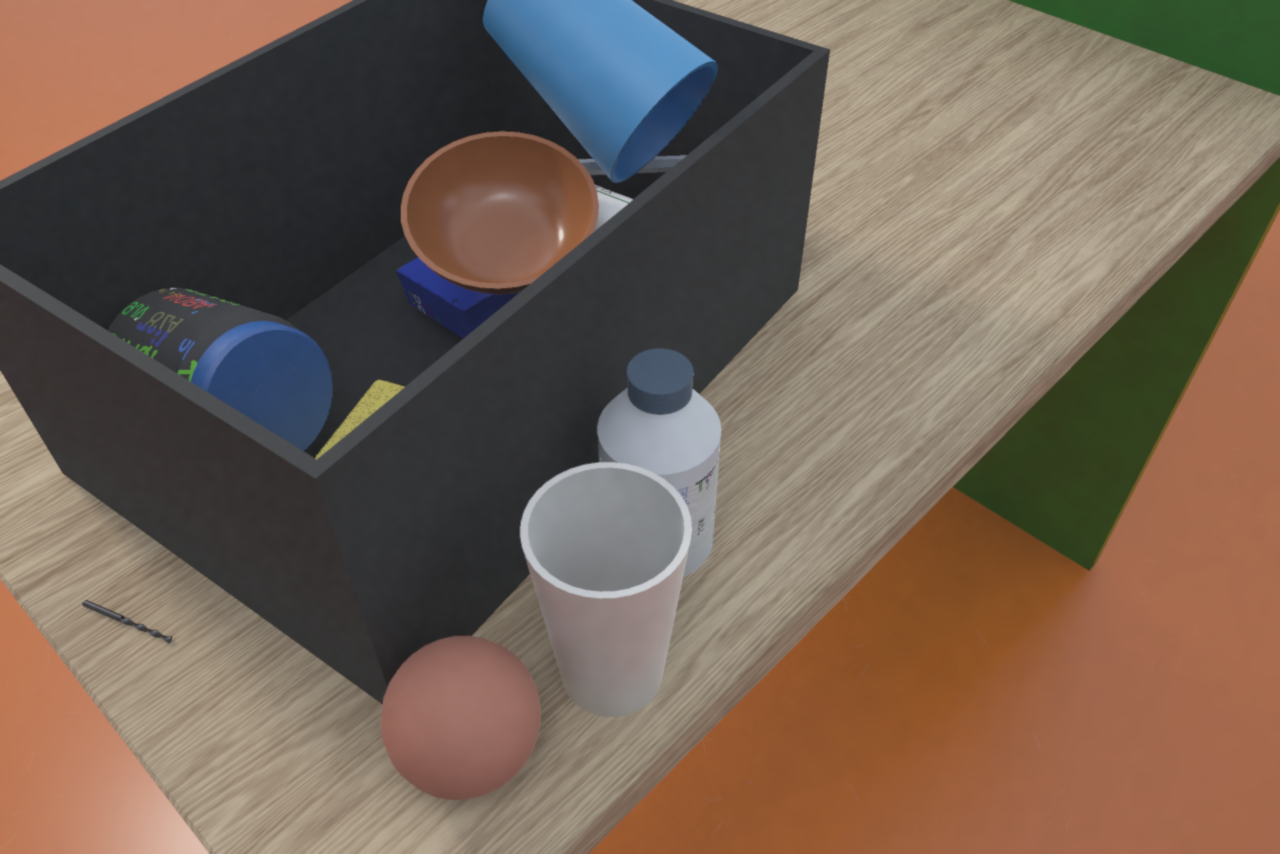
Looking at this photo, what's the depth of the cup near (605, 73)? (in centimetres) No need to be exact.
Answer:
53
Please compute the straight-line distance between the ball near (460, 717) and the cup near (605, 73). (in centimetres) No need to be exact.
Answer:
31
Is the spot at (60, 313) nearer to the camera than the spot at (488, 263), or the other way round?
Answer:
spot at (60, 313)
quick check: the spot at (365, 409) or the ball near (460, 717) closer to cam?
Answer:
ball near (460, 717)
Work out how far the spot at (1080, 727) is from the camera's viewpoint. (in centimetres) No need to be exact.
Answer:
118
